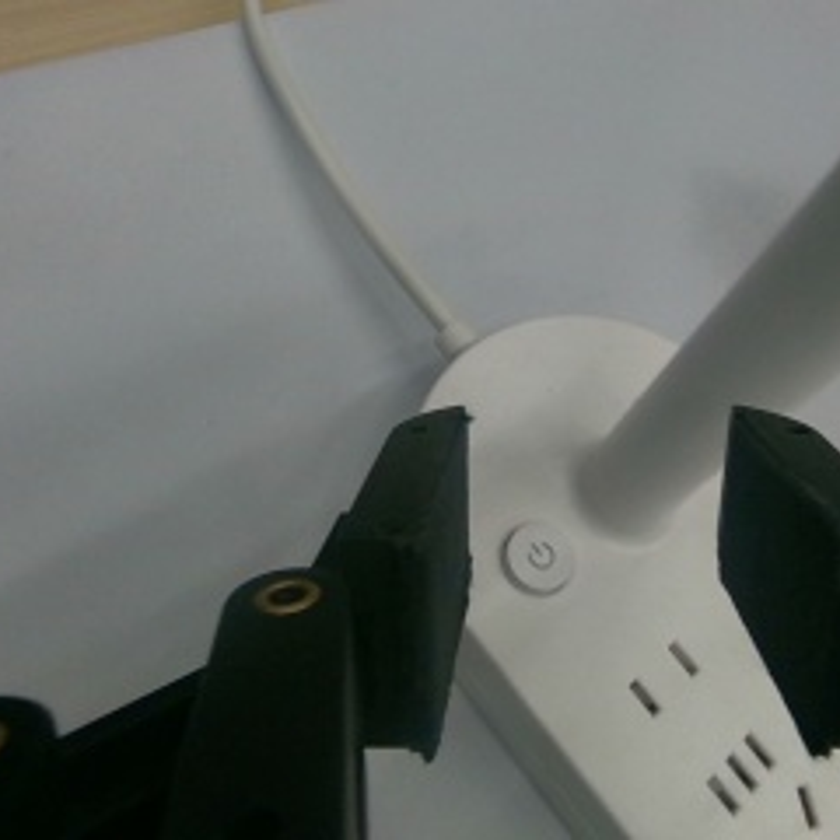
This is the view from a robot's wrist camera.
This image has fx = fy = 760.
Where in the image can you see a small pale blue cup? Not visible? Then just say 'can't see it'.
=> can't see it
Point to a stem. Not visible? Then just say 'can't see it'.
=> (782, 295)
